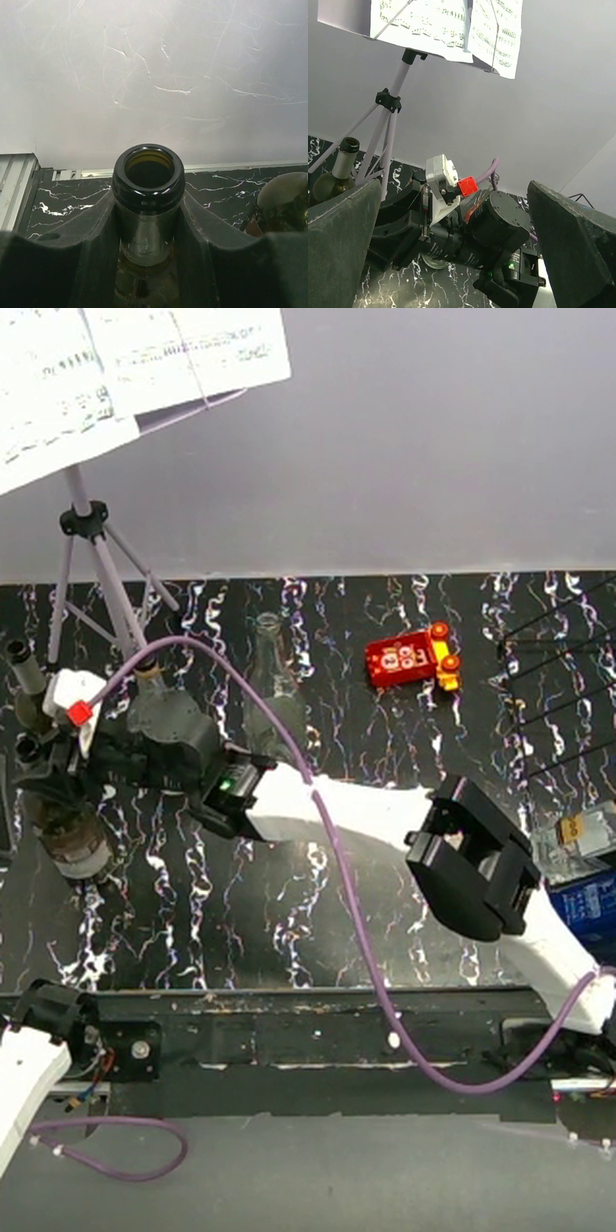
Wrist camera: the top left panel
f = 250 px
Query: Measure how far the wine bottle near (148, 191) is from the gripper's fingertips. Give it in centimeters. No need to be exact.
Result: 5
